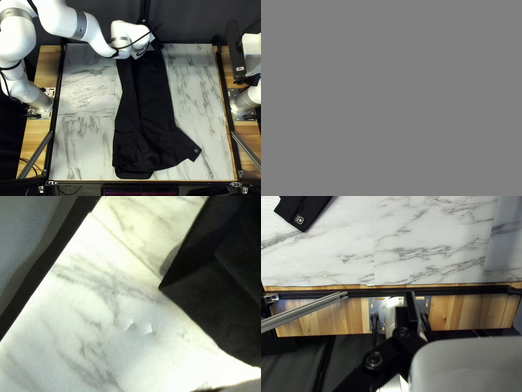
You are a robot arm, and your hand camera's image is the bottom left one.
From the camera, how far is the surface at x=156, y=330, in inches? 11.5 inches.
what depth is the surface at x=144, y=234 at
(Unit: inches) 10.4 inches.
Length of the straight line joining the surface at x=123, y=371 and the surface at x=216, y=367, in inches? 3.3 inches.
Depth estimate for the surface at x=135, y=220, please. (Unit: inches) 10.4 inches.
Range to the surface at x=123, y=371, in inches? 12.6 inches.
